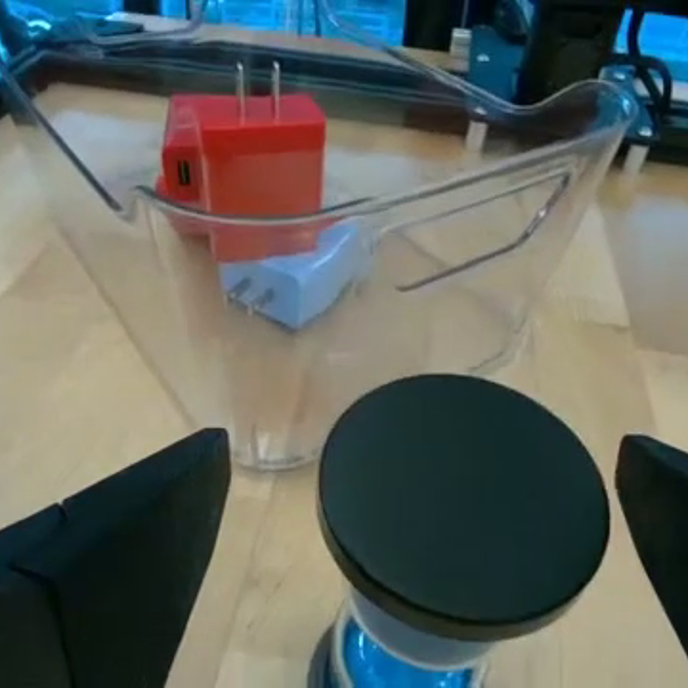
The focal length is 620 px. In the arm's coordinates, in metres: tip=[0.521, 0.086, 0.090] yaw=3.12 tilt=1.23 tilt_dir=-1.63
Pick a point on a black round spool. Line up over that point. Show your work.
Black round spool: pixel (463, 501)
Going straight down, the gripper lands at: (420, 458)
Error right in the image ≈ 0.004 m
Error up in the image ≈ -0.015 m
Image right, in the arm's axes = (cos(yaw), sin(yaw)) = (cos(3.12), sin(3.12)) = (-1.000, 0.022)
Image up, in the arm's axes = (-sin(yaw), cos(yaw)) = (-0.022, -1.000)
Move = error right · image right + error up · image up = 0.004 · (-1.000, 0.022) + (-0.015) · (-0.022, -1.000) = (-0.004, 0.015) m
Goal = tip + move = (0.521, 0.086) + (-0.004, 0.015) = (0.517, 0.101) m
Distance to move = √((-0.004)² + 0.015²) = 0.016 m
Lined up before the move (within 0.02 m)? 0.016 < 0.02, so yes
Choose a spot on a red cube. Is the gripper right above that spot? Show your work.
Red cube: pixel (247, 171)
Going straight down, the gripper lands at: (420, 458)
Error right in the image ≈ -0.051 m
Error up in the image ≈ 0.145 m
Image right, in the arm's axes = (cos(yaw), sin(yaw)) = (cos(3.12), sin(3.12)) = (-1.000, 0.022)
Image up, in the arm's axes = (-sin(yaw), cos(yaw)) = (-0.022, -1.000)
Move = error right · image right + error up · image up = -0.051 · (-1.000, 0.022) + 0.145 · (-0.022, -1.000) = (0.048, -0.146) m
Goal = tip + move = (0.521, 0.086) + (0.048, -0.146) = (0.569, -0.060) m
Distance to move = √(0.048² + (-0.146)²) = 0.154 m
Lined up (within 0.02 m)? 0.154 ≥ 0.02, so no
